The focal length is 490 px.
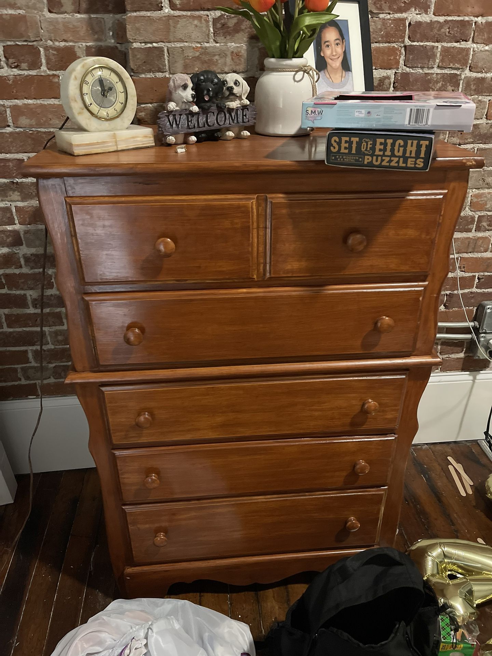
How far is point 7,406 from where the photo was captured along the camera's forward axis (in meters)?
1.85

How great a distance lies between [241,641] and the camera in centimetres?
134

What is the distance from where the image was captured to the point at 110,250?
105cm

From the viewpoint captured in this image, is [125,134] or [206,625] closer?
[125,134]

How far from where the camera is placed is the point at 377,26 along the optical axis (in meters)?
1.46

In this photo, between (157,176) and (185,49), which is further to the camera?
(185,49)

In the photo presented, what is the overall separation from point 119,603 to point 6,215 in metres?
1.25

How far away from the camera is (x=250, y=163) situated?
99cm

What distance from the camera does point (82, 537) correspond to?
1718 millimetres

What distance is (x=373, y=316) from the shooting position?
46.3 inches

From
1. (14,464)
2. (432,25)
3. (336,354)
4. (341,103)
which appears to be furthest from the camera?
(14,464)

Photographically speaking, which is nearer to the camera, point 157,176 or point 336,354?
point 157,176

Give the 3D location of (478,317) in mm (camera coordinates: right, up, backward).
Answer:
(919, 42, -1924)

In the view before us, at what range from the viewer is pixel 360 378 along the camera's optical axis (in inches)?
49.4

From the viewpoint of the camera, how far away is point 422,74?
1.53 m

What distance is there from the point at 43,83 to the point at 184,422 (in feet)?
3.55

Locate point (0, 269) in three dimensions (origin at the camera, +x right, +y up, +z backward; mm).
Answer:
(-835, 198, -1658)

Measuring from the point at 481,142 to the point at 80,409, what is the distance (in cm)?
173

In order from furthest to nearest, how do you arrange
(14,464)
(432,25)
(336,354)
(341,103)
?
(14,464)
(432,25)
(336,354)
(341,103)

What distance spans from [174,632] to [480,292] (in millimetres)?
1574

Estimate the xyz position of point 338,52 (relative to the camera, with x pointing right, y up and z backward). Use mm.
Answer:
(270, 801, -1418)

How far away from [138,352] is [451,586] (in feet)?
3.79

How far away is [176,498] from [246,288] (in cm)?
65
